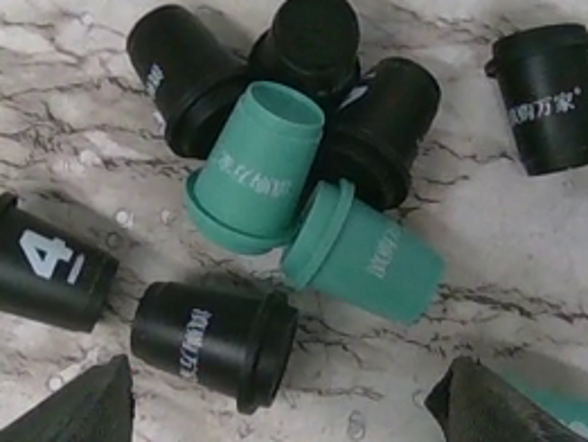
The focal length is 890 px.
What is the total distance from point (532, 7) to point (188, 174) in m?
0.134

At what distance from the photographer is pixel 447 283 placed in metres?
0.283

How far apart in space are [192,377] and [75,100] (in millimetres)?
103

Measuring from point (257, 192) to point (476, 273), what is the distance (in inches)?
3.17

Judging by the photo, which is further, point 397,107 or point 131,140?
point 131,140

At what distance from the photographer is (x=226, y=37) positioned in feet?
0.988

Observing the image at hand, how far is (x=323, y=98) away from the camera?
0.270 meters

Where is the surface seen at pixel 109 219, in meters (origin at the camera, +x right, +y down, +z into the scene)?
(-0.059, 0.000, 0.282)

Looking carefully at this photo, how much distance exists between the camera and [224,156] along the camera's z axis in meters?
0.253

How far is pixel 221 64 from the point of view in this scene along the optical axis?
0.263m

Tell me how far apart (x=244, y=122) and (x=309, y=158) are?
0.82 inches

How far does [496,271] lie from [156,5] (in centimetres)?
14.4

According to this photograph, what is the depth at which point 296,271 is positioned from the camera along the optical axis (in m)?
0.257

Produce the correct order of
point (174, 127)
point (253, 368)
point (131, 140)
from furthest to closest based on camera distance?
point (131, 140), point (174, 127), point (253, 368)

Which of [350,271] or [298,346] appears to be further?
[298,346]

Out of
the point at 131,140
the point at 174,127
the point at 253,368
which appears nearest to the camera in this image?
the point at 253,368

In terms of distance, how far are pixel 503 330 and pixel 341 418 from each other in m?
0.059

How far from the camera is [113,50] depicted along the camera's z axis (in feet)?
0.976

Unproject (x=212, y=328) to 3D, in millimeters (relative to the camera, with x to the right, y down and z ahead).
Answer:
(-23, 30, 245)

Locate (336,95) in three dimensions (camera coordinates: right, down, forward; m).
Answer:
(0.013, -0.038, 0.273)

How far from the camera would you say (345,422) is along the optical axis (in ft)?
0.884

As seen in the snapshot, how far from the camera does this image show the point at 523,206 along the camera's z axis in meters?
0.292

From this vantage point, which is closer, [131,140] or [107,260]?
[107,260]
